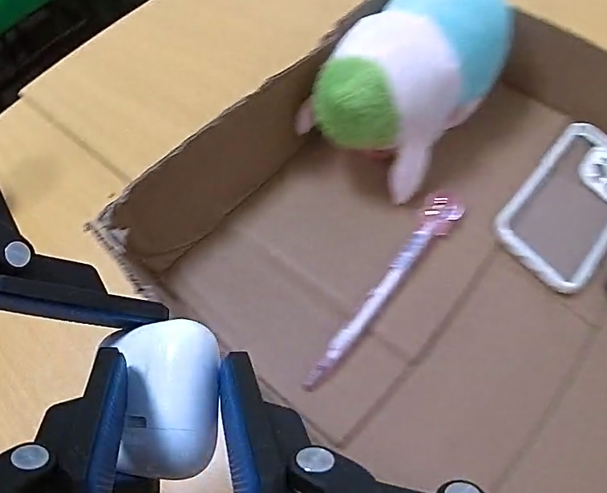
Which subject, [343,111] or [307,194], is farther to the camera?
[307,194]

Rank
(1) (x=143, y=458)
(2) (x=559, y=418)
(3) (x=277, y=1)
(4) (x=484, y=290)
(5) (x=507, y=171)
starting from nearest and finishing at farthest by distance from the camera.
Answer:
(1) (x=143, y=458) → (2) (x=559, y=418) → (4) (x=484, y=290) → (5) (x=507, y=171) → (3) (x=277, y=1)

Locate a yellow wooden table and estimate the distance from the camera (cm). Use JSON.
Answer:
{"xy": [41, 176], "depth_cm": 41.6}

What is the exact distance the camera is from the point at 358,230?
0.339 m

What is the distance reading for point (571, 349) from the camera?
279 mm

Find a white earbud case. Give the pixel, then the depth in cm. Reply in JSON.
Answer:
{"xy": [169, 401], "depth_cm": 10.9}

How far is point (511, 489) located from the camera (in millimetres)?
239

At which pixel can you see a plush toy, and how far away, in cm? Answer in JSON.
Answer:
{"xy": [410, 56], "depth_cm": 29.5}

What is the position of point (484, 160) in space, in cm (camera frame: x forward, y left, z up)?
(36.2, -14.4, 6.4)

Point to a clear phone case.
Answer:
(570, 208)

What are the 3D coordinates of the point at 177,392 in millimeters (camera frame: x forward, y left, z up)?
(111, 29, -35)

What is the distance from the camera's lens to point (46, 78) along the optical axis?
508 mm

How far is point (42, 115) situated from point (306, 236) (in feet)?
1.120

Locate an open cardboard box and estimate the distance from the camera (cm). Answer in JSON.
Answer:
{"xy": [217, 152], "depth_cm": 32.0}

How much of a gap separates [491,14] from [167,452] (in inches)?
13.49

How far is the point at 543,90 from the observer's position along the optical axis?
0.379 m

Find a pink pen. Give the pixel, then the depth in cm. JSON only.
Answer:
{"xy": [386, 288], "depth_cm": 30.9}

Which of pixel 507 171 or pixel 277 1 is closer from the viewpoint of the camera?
pixel 507 171

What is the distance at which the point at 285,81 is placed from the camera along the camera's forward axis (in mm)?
329

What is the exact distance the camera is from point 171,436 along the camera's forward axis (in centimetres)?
10.7

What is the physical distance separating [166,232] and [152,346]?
213mm

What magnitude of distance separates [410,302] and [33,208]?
0.330 m

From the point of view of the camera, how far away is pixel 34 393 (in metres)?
0.296
